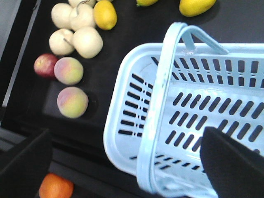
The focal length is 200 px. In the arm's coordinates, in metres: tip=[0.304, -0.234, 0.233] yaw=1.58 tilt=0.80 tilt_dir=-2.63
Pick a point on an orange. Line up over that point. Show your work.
Orange: pixel (56, 185)
Where the gripper would land: (196, 150)
Gap right in the image ≈ -0.303 m
Gap up in the image ≈ -0.076 m
Image right, in the arm's axes = (cos(yaw), sin(yaw)) = (cos(1.58), sin(1.58)) = (-0.009, 1.000)
Image up, in the arm's axes = (-sin(yaw), cos(yaw)) = (-1.000, -0.009)
Move = gap right × image right + gap up × image up = -0.303 × (-0.009, 1.000) + (-0.076) × (-1.000, -0.009) = (0.079, -0.302) m
Goal = tip + move = (0.304, -0.234) + (0.079, -0.302) = (0.383, -0.536) m
Length of the move = √(0.079² + (-0.302)²) = 0.312 m
Lined up to begin with (within 0.02 m)? 0.312 ≥ 0.02, so no
